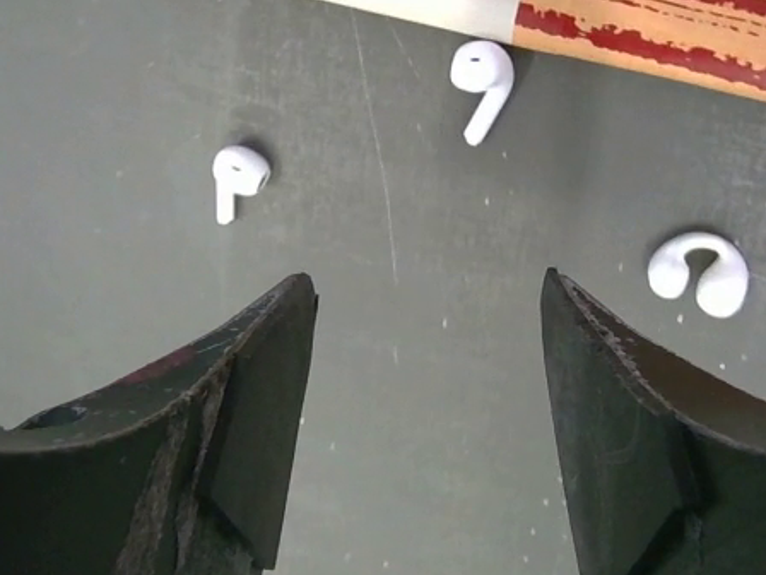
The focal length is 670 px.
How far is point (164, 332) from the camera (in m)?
0.267
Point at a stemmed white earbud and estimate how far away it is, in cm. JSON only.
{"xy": [241, 170], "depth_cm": 22.5}
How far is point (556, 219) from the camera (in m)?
0.212
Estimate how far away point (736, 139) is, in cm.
19.1
